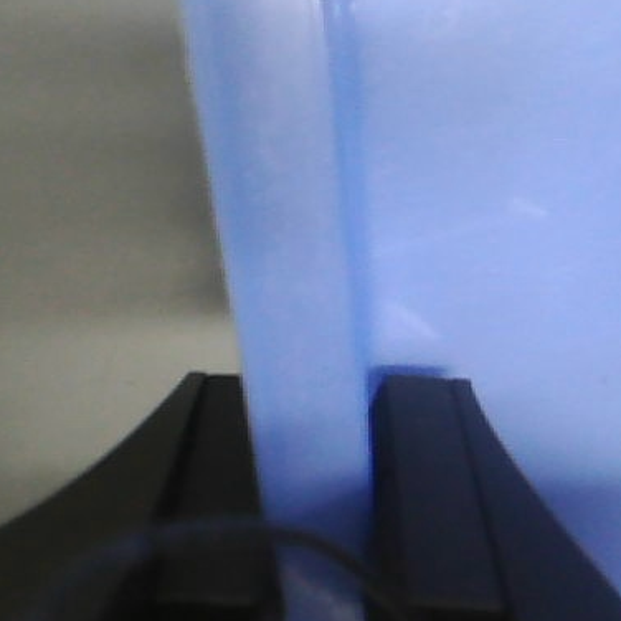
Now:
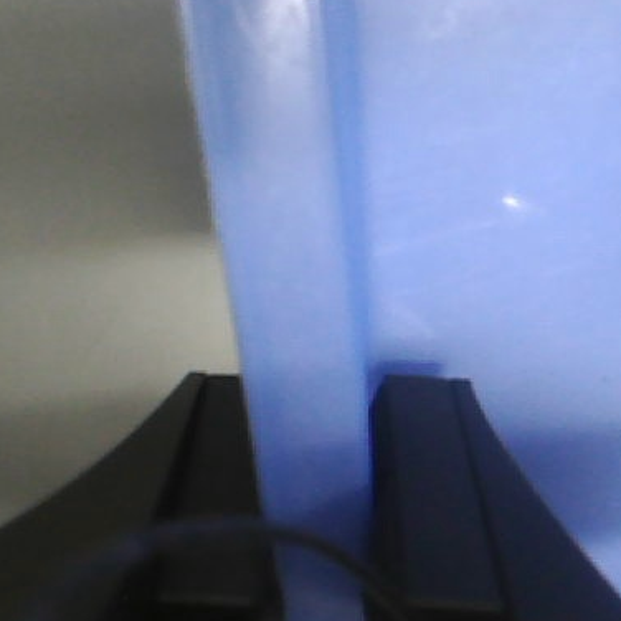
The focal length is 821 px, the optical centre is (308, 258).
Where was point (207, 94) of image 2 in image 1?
[210, 96]
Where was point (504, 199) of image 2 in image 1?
[511, 202]
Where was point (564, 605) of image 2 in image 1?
on the gripper
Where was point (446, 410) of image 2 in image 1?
on the gripper
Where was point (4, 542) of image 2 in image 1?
on the gripper
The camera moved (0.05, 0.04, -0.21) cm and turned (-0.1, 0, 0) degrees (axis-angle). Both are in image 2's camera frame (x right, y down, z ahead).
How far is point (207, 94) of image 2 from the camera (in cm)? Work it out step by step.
In image 1: (210, 96)
Lens distortion: small
Without the rotation = (210, 96) rotated by (0.1, 0, 0) degrees = (210, 95)
Parallax in x = 210 - 207 = 3 px, too small to triangulate
Estimated depth ≈ 7.7 cm
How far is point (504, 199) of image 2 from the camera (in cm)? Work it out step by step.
In image 1: (511, 202)
Lens distortion: small
Without the rotation = (511, 202) rotated by (0.1, 0, 0) degrees = (511, 201)
Parallax in x = 511 - 504 = 7 px, too small to triangulate
Estimated depth ≈ 12.5 cm
